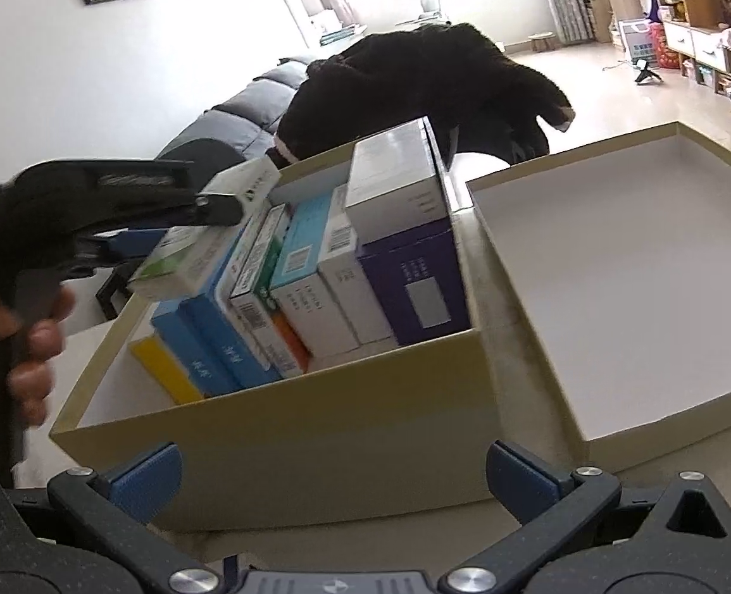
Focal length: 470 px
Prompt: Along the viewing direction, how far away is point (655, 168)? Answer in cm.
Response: 39.1 cm

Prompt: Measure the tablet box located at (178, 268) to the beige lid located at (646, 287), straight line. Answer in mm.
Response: 297 mm

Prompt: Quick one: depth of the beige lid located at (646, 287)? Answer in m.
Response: 0.293 m

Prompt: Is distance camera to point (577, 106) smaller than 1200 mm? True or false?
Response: false

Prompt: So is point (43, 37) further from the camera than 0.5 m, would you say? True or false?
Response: true

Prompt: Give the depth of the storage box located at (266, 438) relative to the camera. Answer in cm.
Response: 19.8 cm

